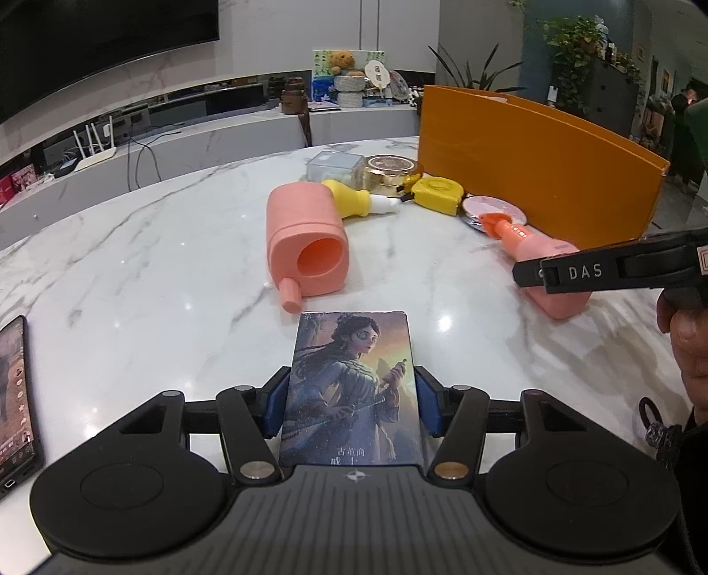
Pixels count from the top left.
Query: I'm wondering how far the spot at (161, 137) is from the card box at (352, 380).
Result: 143.6cm
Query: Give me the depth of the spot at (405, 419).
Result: 11.8cm
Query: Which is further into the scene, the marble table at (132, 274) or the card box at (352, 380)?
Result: The marble table
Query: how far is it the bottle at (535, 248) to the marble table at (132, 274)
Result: 32.3cm
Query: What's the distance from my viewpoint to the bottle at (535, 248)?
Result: 20.8cm
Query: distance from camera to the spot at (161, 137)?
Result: 109.2cm
